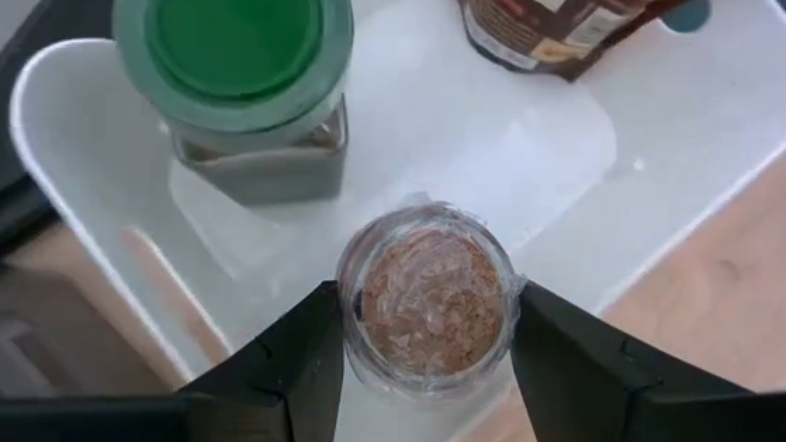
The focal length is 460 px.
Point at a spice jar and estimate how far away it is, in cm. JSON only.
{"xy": [429, 283], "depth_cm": 9.0}
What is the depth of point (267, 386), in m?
0.060
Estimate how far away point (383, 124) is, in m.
0.199
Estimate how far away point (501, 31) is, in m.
0.188
